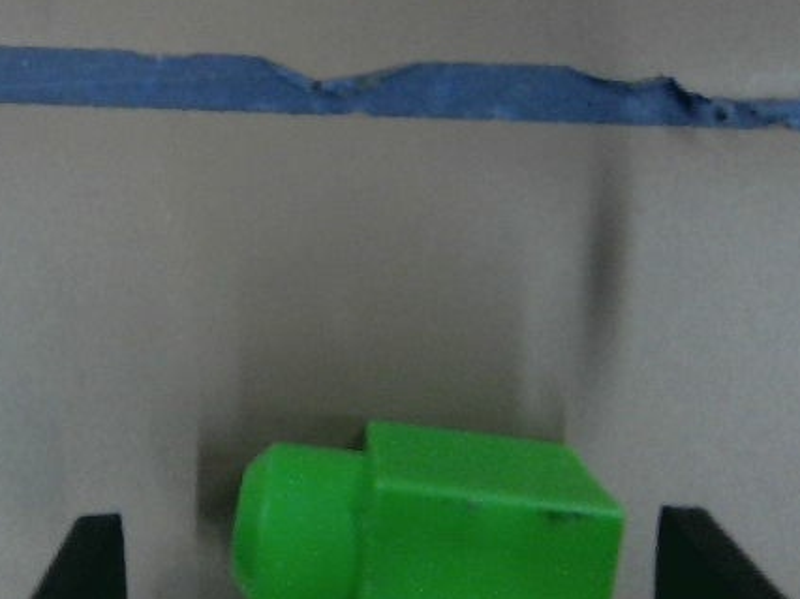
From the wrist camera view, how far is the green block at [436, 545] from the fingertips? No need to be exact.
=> Roughly 3 centimeters.
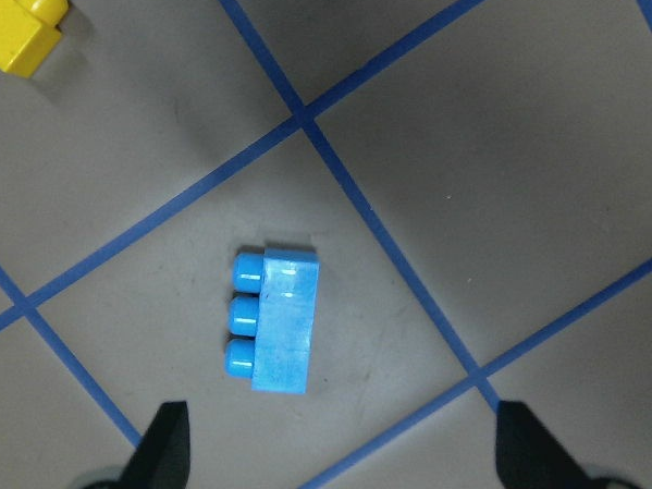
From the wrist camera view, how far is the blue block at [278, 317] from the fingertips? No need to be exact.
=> Roughly 18 centimeters.
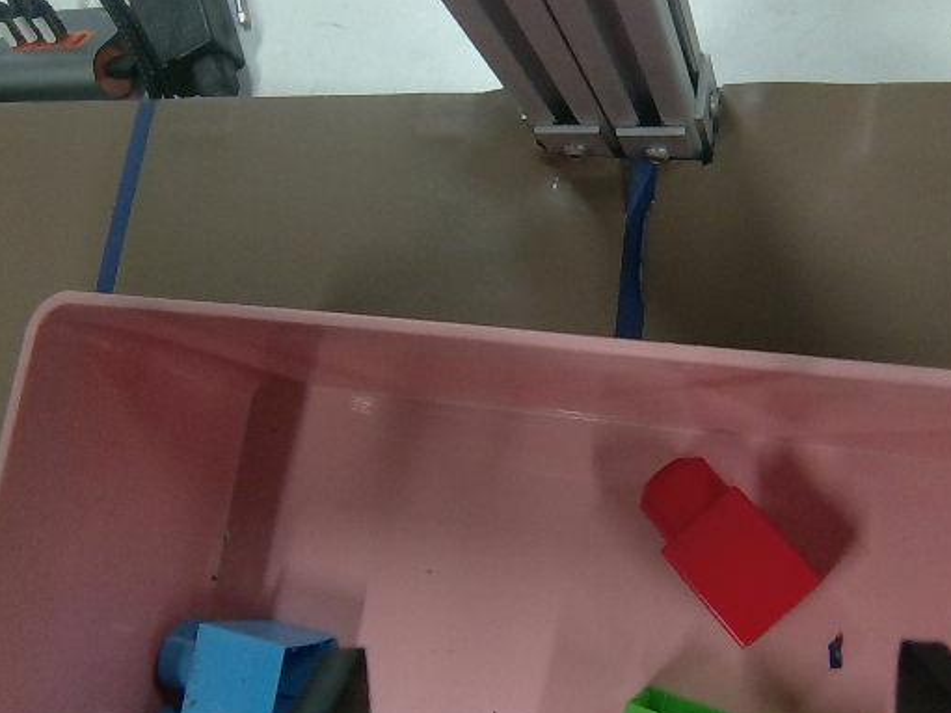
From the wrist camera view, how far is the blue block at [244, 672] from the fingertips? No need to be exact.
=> Roughly 19 centimeters.
